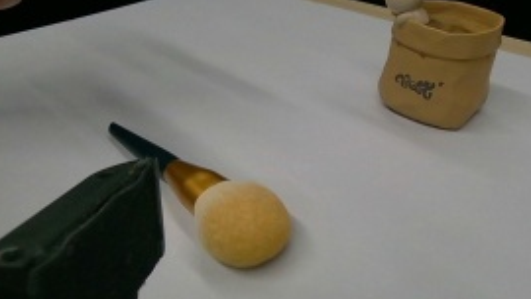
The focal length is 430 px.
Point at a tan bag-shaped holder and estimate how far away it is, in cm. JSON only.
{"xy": [441, 63], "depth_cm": 29.5}
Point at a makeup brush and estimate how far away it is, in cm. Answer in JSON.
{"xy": [209, 203], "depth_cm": 21.8}
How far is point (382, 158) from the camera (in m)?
0.296
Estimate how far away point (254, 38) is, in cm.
48.3
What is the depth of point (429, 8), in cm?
33.4
